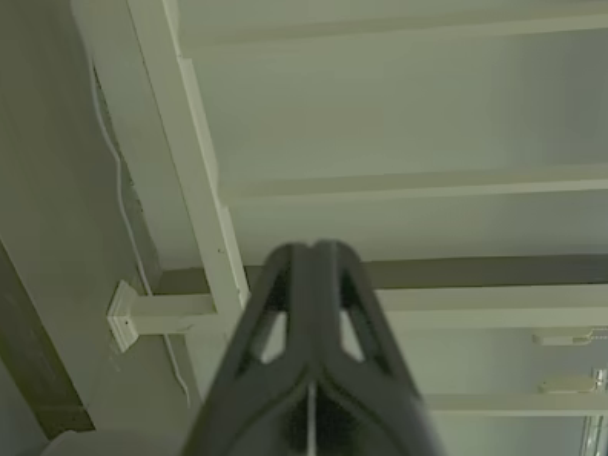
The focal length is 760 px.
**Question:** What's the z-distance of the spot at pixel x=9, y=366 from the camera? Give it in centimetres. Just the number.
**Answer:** 89.7

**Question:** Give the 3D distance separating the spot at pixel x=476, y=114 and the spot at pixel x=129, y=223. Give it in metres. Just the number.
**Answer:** 0.527

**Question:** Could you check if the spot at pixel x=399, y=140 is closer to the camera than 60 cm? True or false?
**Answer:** False.

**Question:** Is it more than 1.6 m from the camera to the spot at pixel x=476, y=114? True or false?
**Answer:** False.

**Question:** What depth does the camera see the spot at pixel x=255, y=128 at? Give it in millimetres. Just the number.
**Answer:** 1098

